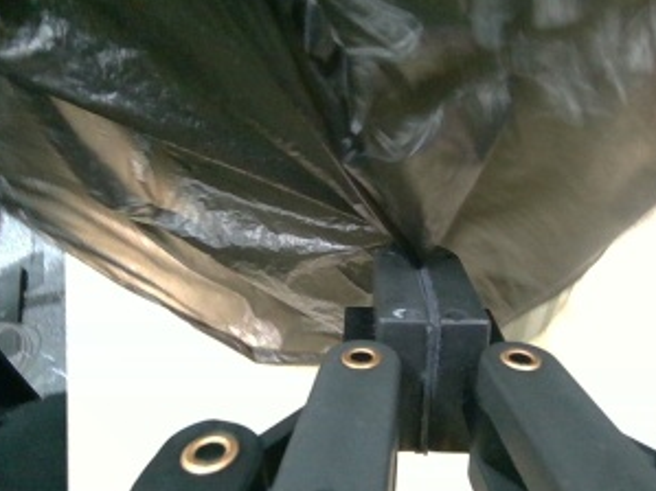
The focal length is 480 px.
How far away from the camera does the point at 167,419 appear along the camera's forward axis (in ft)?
0.69

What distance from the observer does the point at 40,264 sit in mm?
1423

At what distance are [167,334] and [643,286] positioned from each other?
0.22m

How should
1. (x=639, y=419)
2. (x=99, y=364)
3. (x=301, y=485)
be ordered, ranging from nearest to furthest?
(x=301, y=485), (x=639, y=419), (x=99, y=364)

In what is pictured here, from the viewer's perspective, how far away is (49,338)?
1.24 metres

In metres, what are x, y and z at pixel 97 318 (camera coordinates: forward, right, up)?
(0.260, -0.120, -0.039)

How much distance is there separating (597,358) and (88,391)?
0.735ft

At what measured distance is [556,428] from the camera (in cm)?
6.0

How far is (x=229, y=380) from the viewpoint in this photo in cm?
21.5

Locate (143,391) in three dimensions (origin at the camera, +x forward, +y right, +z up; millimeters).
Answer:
(222, -83, -66)

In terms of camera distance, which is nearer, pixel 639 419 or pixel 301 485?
pixel 301 485

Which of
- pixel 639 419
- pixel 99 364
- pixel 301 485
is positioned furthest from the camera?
pixel 99 364

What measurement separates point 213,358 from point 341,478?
180mm

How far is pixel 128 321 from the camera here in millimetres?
253

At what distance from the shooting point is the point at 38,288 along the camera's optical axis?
1360mm

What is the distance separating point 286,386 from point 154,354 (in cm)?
7.2

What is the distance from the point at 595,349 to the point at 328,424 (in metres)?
0.16

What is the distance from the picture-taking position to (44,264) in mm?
1420

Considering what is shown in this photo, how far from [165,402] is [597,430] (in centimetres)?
19.5

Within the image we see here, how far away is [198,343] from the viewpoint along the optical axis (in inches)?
9.17

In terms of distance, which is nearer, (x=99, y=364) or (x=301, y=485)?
(x=301, y=485)

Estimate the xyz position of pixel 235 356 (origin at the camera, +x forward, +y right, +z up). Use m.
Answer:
(0.223, -0.042, -0.051)

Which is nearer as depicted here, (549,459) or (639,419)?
(549,459)
